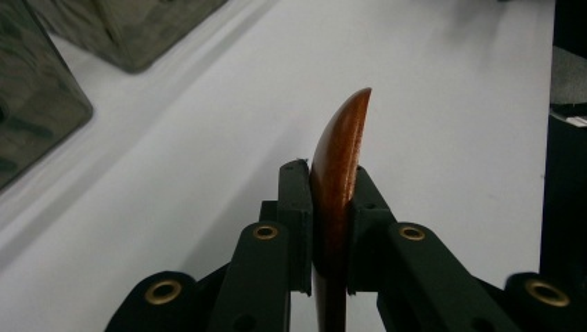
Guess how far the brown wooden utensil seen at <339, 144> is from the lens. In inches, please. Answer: Close to 3 in.
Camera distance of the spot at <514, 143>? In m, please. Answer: Roughly 0.21 m from the viewpoint.
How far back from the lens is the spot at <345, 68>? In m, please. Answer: Roughly 0.22 m.
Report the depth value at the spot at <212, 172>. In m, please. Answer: Somewhere near 0.17 m.
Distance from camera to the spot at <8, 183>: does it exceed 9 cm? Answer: Yes
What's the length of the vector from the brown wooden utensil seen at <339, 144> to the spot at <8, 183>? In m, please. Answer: Straight line: 0.17 m.
